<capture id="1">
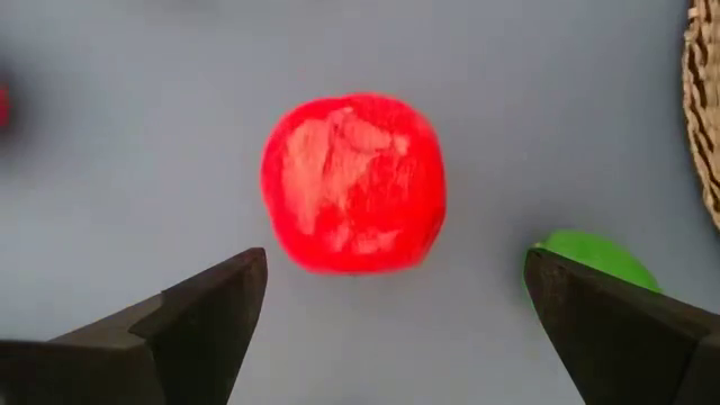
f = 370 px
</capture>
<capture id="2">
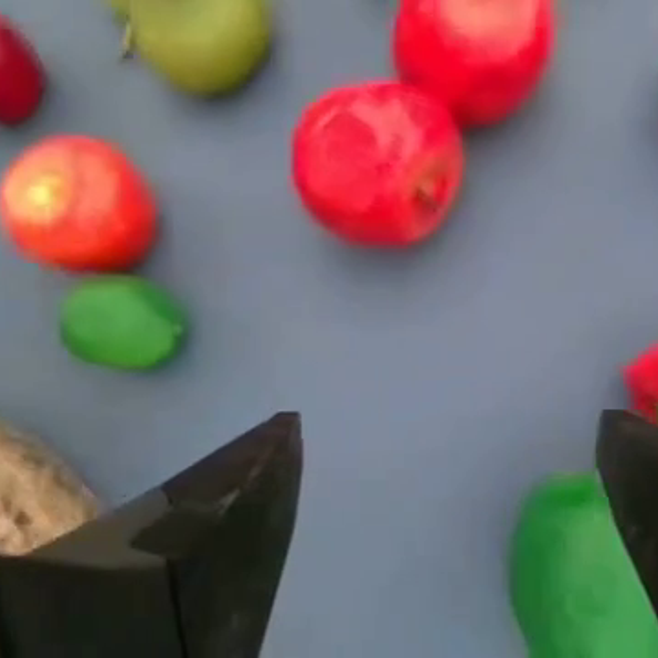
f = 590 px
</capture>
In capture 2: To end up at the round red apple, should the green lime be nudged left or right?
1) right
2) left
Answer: 1
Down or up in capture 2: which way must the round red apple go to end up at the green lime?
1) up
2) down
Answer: 2
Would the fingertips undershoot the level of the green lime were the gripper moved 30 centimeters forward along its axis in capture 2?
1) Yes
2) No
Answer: 2
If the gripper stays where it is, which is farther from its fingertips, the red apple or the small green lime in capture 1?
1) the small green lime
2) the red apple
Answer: 1
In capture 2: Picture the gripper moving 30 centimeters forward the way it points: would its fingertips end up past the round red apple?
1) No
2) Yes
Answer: 2
